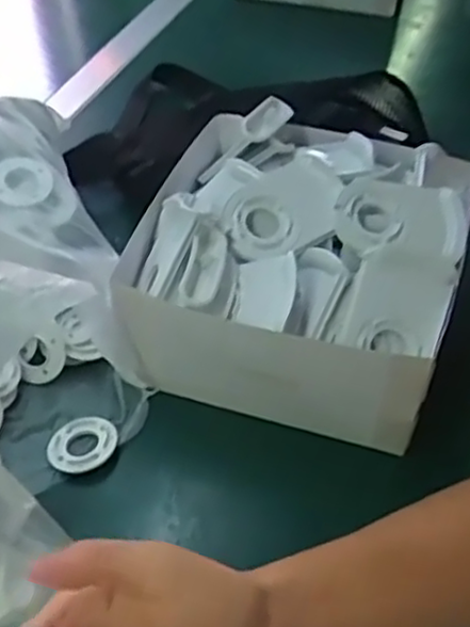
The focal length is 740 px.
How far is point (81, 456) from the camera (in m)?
0.469
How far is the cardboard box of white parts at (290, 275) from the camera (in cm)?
50.9
